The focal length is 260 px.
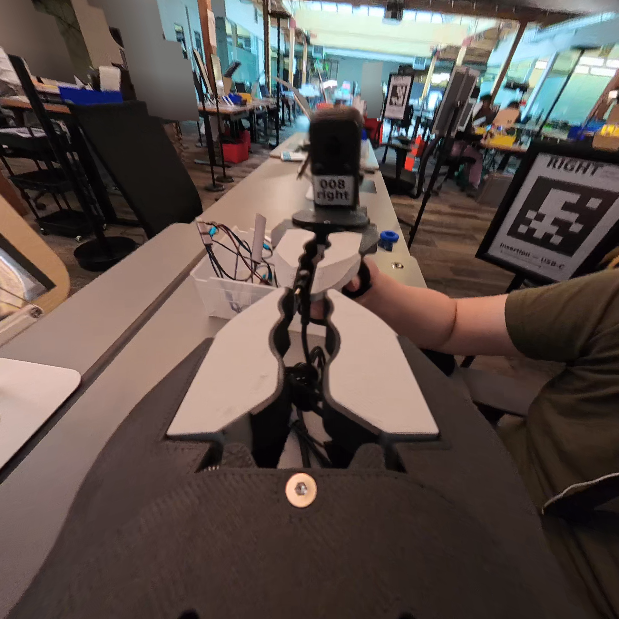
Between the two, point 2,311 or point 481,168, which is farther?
point 481,168

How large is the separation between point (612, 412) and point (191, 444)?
0.438 metres

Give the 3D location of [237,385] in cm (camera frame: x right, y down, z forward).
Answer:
(-2.1, 2.2, 7.6)

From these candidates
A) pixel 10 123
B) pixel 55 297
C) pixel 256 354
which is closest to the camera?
pixel 256 354

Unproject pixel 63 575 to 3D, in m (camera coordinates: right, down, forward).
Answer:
(-0.041, 0.044, 0.043)

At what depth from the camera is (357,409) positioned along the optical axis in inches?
2.71

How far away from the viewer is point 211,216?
94.6cm

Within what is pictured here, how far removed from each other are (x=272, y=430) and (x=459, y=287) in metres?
2.254

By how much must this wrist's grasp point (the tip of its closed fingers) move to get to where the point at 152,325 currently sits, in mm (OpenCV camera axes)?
(-288, 38, 333)

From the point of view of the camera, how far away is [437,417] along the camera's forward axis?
0.067m

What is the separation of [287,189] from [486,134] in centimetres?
392.3

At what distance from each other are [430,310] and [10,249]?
1.771 feet

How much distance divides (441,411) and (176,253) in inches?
29.05

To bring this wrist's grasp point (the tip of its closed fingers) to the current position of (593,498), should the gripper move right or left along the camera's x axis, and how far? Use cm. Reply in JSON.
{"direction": "right", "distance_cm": 29.7}

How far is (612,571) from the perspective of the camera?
25.4cm

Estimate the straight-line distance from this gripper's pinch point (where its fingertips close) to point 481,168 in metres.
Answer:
5.055

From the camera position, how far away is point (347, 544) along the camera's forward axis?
0.043m

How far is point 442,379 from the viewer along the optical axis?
7.7 centimetres

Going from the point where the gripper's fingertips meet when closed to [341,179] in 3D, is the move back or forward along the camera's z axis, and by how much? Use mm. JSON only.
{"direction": "forward", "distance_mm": 100}

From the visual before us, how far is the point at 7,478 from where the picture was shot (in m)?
0.285

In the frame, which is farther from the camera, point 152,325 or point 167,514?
point 152,325

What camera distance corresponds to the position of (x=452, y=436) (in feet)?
0.206

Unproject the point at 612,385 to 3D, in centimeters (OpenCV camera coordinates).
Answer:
(33.9, 8.5, 29.0)

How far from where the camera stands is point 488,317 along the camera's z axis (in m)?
0.388

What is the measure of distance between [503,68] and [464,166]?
258.1 centimetres

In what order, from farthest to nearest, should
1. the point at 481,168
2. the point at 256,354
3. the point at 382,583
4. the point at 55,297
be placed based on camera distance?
the point at 481,168
the point at 55,297
the point at 256,354
the point at 382,583

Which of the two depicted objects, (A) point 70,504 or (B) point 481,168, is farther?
(B) point 481,168
